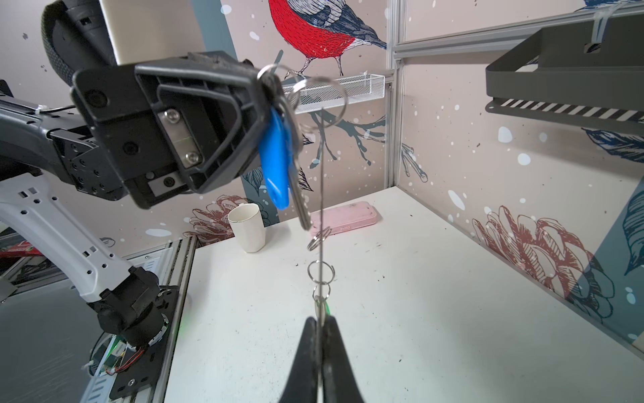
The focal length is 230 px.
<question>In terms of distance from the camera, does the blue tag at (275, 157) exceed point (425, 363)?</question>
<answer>Nope</answer>
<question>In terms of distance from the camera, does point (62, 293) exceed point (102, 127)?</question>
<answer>Yep</answer>
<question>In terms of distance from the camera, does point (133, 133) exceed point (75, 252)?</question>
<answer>Nope</answer>
